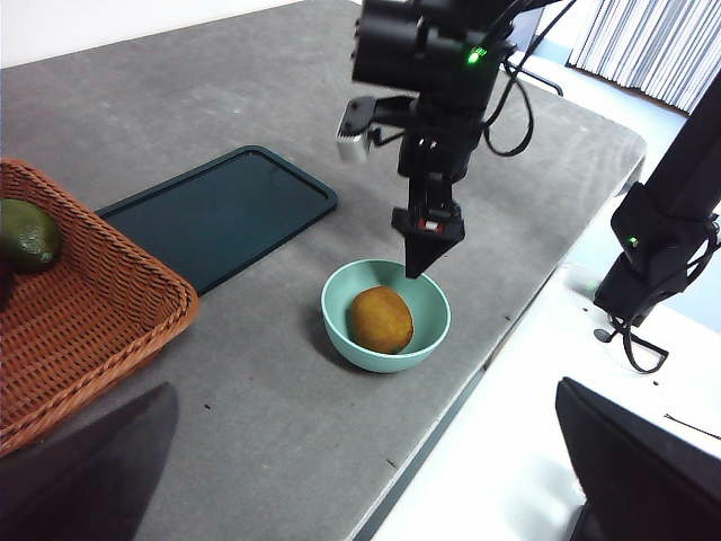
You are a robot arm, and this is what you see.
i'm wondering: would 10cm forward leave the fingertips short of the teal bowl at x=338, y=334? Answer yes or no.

yes

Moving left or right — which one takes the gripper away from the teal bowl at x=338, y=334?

right

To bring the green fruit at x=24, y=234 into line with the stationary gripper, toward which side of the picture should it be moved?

right

